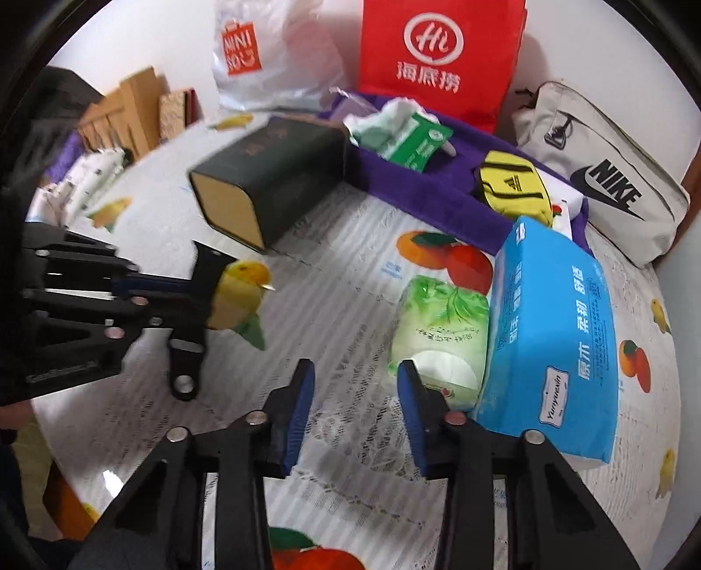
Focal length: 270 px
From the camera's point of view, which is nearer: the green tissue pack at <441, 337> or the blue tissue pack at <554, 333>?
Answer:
blue tissue pack
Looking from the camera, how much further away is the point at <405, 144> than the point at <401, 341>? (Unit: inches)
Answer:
4.7
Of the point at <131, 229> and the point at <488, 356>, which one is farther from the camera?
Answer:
point at <131, 229>
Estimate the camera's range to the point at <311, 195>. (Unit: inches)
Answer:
8.2
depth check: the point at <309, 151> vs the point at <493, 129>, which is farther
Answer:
point at <493, 129>
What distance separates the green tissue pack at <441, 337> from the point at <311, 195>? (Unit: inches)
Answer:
5.9
